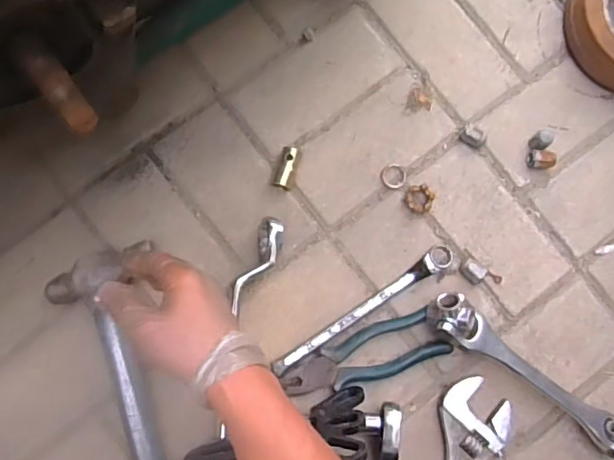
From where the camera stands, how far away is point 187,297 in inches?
15.75

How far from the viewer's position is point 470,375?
1.930 ft

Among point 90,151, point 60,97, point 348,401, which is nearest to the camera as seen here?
point 60,97

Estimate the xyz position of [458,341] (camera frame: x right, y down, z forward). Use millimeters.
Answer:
(152, 112, 561)

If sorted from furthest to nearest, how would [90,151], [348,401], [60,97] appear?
[90,151] → [348,401] → [60,97]

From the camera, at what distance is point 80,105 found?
1.222ft

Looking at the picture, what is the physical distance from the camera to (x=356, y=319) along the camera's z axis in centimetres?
58.7

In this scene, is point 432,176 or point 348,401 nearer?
point 348,401

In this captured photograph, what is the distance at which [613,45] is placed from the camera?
60.4 centimetres

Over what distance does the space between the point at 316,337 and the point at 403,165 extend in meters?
0.215

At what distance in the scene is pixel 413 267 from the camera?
0.600m

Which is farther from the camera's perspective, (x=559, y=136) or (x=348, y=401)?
(x=559, y=136)

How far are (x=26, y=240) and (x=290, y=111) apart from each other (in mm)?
319

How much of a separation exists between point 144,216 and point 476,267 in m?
0.362

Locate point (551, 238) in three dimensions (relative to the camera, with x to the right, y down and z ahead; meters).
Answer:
(0.272, 0.009, 0.623)

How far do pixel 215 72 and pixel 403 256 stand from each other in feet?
0.967

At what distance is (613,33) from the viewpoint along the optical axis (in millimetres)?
603

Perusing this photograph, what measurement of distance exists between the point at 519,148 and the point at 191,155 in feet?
1.213

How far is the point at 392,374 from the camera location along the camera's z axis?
0.578 meters

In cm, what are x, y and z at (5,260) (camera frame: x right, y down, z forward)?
(-32.0, 3.3, 59.4)

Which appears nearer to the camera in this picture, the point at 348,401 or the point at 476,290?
the point at 348,401

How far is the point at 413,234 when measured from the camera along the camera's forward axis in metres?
0.618

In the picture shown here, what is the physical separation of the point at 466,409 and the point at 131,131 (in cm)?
46.4
